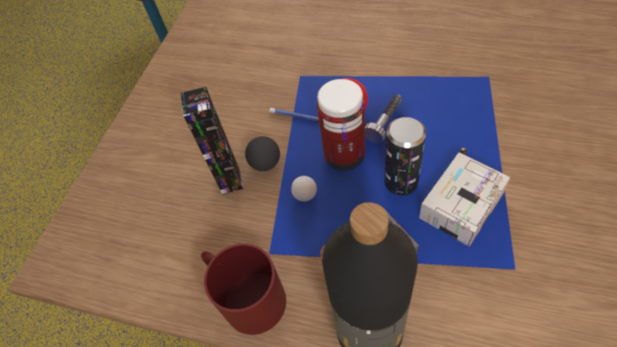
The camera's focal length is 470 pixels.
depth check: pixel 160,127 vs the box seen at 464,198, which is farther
That's pixel 160,127.
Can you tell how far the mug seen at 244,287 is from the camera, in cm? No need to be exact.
Roughly 68 centimeters from the viewpoint.
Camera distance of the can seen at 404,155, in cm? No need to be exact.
It's roughly 64 centimeters from the lens.
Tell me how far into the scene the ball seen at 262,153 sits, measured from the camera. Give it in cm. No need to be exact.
Roughly 75 centimeters.
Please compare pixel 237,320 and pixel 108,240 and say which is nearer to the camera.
Pixel 237,320, by the look of it.
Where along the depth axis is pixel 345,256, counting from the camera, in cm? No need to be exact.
It's 40 centimeters away.
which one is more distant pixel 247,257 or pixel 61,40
Pixel 61,40 lies farther out.
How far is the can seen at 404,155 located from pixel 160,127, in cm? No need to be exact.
Estimated: 47 centimeters.
